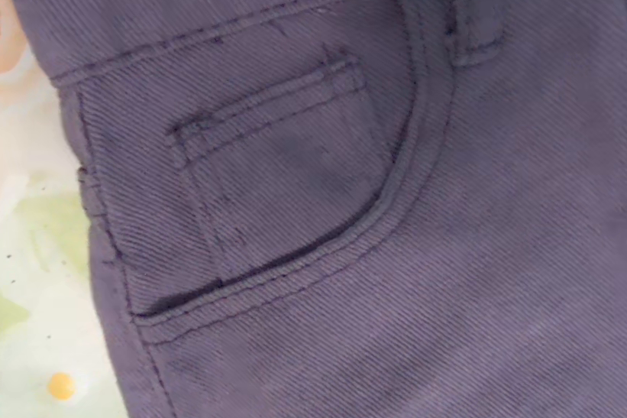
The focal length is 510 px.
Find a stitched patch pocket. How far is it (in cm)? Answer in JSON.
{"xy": [284, 166], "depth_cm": 15.1}
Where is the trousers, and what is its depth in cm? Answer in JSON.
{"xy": [524, 56], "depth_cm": 15.3}
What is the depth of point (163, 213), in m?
0.149
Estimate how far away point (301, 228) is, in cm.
15.5
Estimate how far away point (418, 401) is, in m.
0.169
